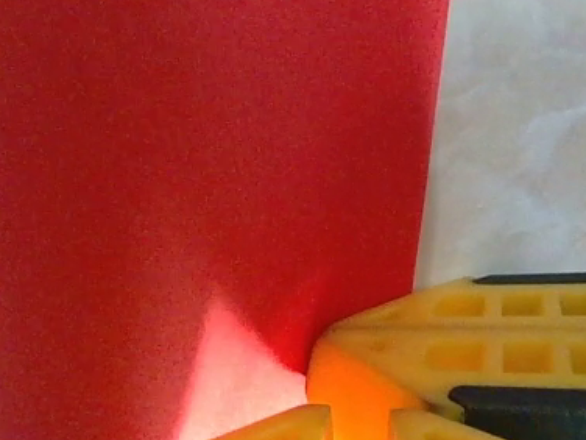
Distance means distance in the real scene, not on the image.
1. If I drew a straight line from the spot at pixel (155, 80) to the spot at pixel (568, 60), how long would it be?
Just about 0.09 meters.
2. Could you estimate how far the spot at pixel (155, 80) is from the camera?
Around 0.09 meters.
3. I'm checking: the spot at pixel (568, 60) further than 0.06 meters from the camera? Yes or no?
Yes
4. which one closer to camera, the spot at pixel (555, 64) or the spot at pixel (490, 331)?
The nearer one is the spot at pixel (490, 331).
